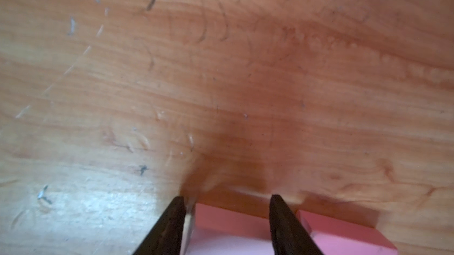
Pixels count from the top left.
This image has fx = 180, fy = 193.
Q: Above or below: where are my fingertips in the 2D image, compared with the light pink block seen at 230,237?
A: above
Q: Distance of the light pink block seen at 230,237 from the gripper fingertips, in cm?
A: 1.2 cm
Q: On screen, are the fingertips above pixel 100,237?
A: yes
